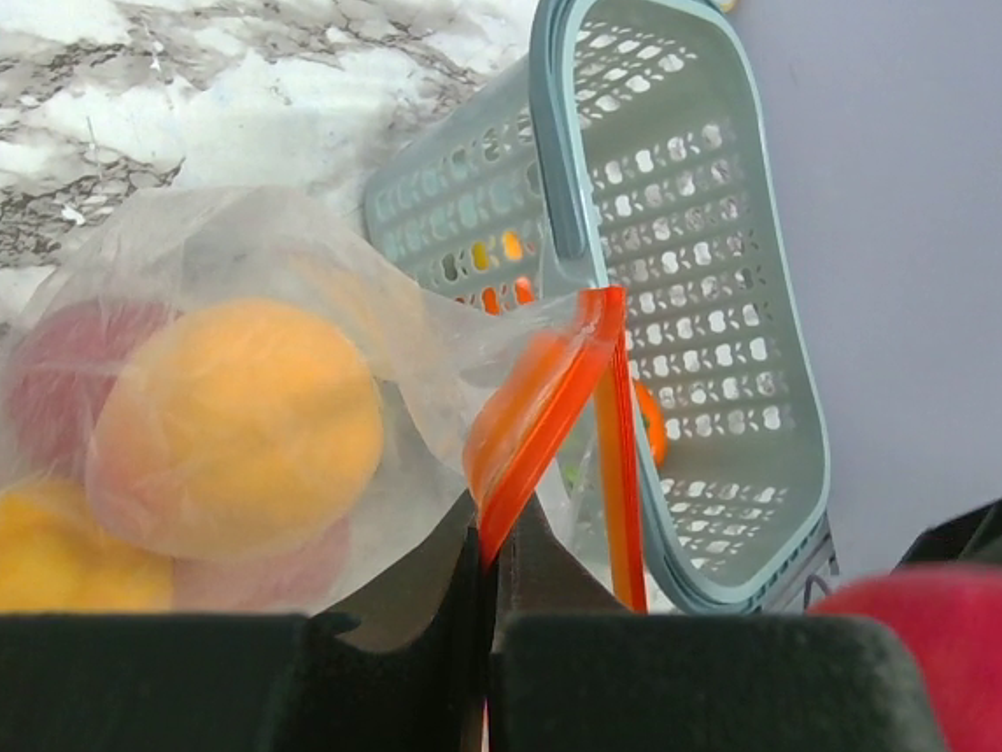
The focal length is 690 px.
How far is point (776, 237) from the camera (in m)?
0.403
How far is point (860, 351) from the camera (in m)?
0.745
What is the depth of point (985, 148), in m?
0.630
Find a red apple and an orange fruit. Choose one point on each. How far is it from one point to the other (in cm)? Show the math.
Red apple: pixel (62, 368), depth ≈ 21.3 cm
Orange fruit: pixel (237, 439), depth ≈ 19.1 cm
Offset across the image ≈ 6.8 cm
Depth offset = 21.3 - 19.1 = 2.2 cm
Total distance = √(offset across the image² + depth offset²) = √(6.8² + 2.2²) = 7.1 cm
